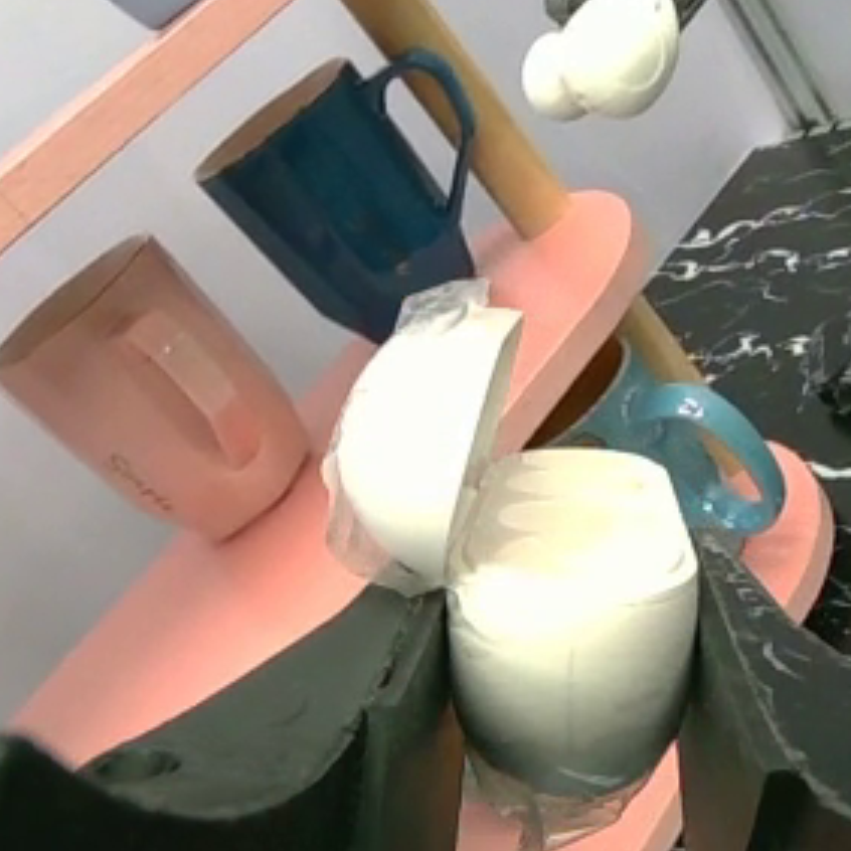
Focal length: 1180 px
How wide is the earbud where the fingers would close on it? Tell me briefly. Side to side, the width of the earbud is about 16 mm.
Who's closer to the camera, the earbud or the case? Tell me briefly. Between the earbud and the case, the lens is nearest to the case.
